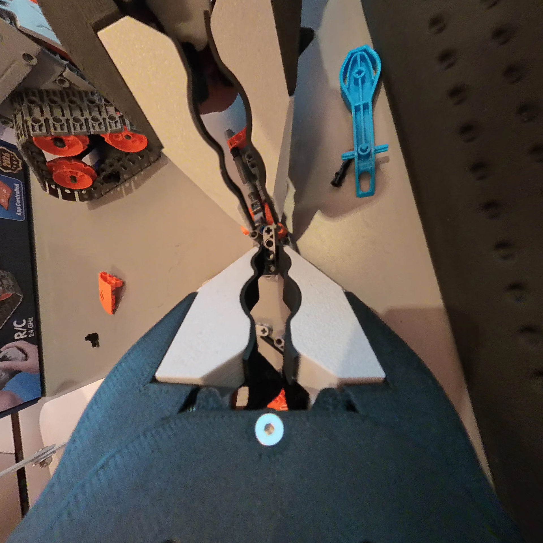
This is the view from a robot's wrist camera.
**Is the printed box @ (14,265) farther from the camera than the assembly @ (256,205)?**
yes

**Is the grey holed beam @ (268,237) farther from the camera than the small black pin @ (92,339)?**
no

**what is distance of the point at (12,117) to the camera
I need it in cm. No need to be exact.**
18 cm

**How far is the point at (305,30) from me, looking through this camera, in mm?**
119 mm

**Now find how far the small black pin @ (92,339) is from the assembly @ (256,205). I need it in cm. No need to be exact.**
24 cm

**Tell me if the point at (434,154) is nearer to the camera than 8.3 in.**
yes

